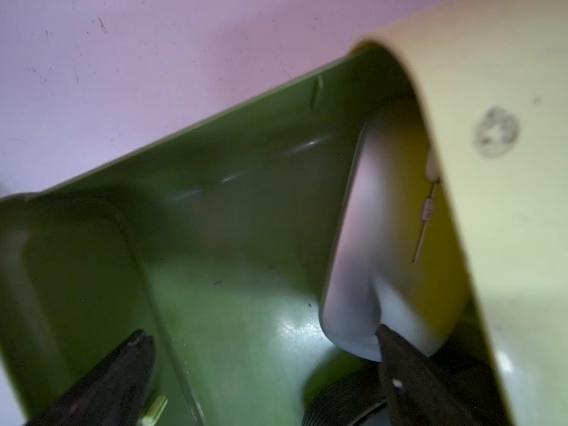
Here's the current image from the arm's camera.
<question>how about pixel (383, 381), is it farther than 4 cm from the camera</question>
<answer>yes</answer>
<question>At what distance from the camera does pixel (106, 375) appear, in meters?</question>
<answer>0.068 m.</answer>
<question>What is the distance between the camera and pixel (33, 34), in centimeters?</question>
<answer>22.6 cm from the camera.</answer>
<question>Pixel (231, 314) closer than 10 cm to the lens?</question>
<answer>no</answer>
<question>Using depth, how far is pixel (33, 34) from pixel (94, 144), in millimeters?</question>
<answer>Roughly 123 mm in a straight line.</answer>
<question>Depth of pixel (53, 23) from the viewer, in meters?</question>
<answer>0.228 m.</answer>
